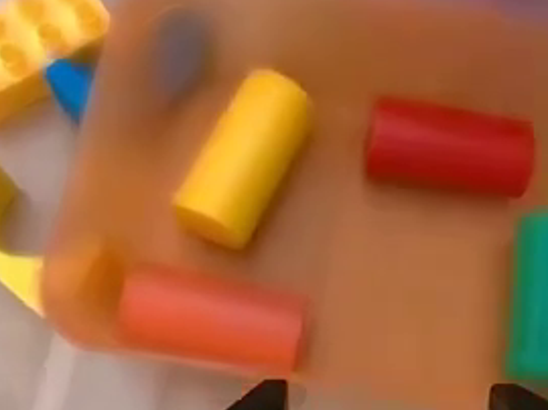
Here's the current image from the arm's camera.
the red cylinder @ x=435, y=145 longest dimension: 0.06 m
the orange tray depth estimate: 0.26 m
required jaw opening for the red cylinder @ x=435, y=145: 0.03 m
